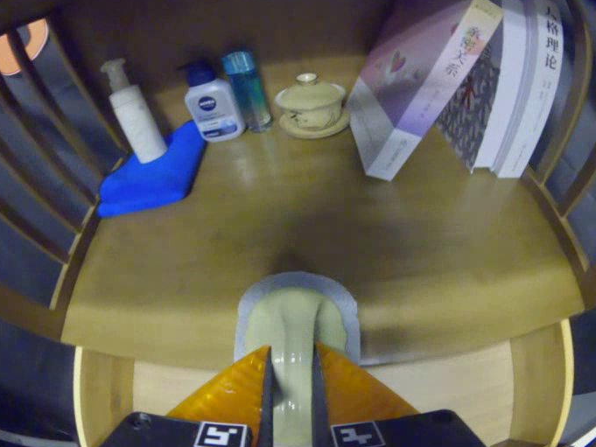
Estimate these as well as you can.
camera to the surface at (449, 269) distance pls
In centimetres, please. About 19.9cm from the camera.
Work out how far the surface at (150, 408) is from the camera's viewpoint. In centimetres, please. Its depth is about 24.4cm.
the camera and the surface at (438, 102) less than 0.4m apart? yes
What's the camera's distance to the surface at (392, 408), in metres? About 0.070m.
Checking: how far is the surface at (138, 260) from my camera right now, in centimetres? It's about 25.1cm away.
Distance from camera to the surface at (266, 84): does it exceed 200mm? yes
